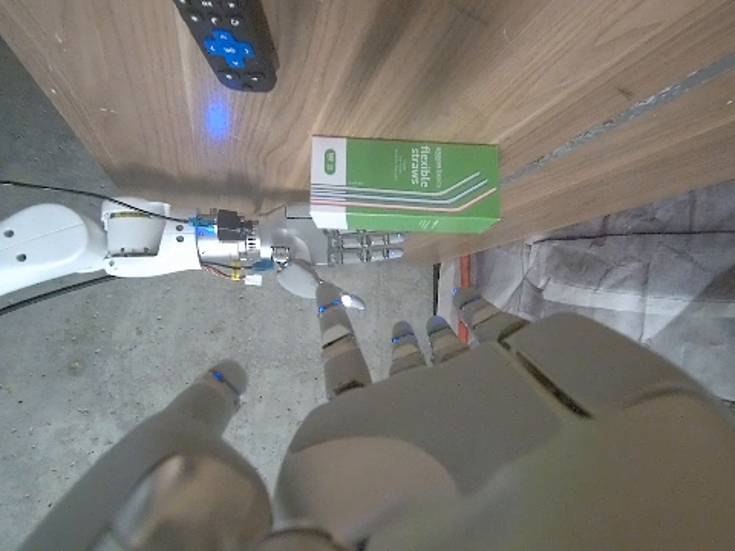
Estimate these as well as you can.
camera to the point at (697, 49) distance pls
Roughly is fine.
0.22 meters
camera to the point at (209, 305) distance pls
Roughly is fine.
0.84 meters
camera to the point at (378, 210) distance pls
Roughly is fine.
0.35 meters
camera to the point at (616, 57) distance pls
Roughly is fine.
0.23 meters
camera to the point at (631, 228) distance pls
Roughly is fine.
0.52 meters
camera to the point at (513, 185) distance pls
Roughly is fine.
0.45 meters
